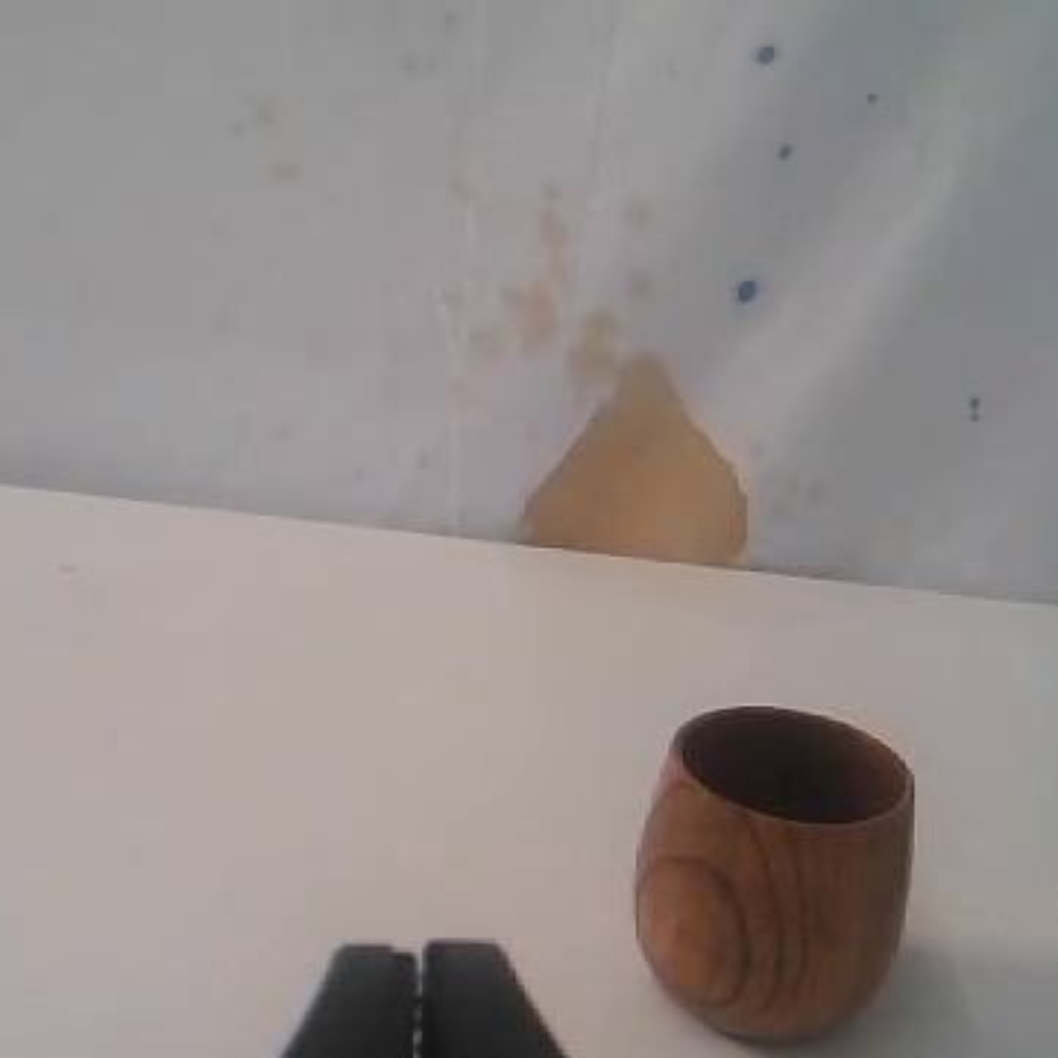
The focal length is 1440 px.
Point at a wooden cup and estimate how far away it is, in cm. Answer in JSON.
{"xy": [781, 822], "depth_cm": 30.3}
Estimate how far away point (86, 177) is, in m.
0.59
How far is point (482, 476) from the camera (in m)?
0.62
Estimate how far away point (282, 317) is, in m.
0.60
